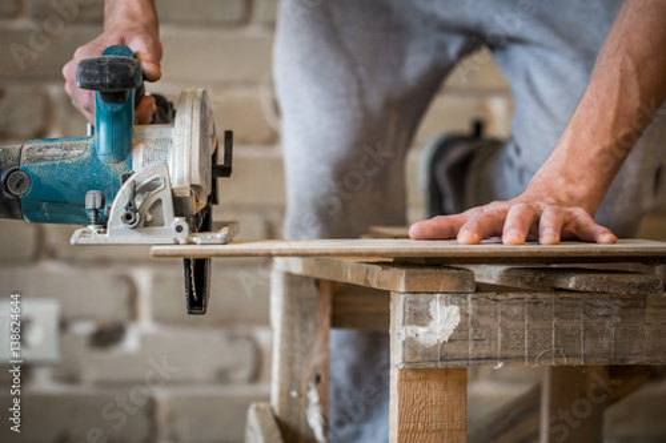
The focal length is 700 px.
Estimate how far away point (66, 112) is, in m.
2.076
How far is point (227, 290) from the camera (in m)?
2.125
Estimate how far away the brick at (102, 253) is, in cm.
208.6
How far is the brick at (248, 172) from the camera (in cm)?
213.3
